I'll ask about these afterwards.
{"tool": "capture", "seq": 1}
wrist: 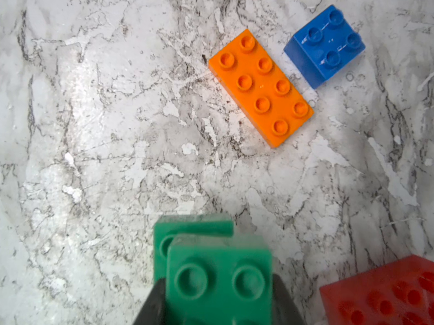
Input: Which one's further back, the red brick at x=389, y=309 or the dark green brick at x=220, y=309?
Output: The red brick.
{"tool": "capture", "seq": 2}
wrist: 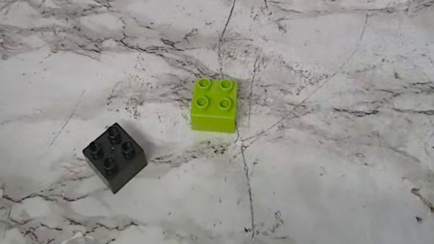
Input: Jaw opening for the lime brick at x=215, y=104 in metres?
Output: 0.033m.
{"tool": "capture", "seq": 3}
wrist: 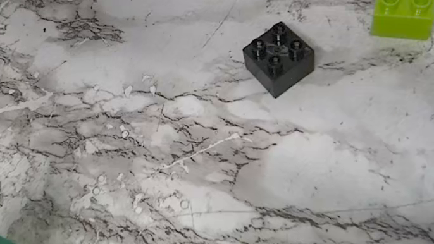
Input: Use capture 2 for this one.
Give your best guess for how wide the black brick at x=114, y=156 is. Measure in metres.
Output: 0.033m.
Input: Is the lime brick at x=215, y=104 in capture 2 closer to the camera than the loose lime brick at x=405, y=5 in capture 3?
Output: No.
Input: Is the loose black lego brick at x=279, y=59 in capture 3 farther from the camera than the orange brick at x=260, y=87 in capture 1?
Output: Yes.
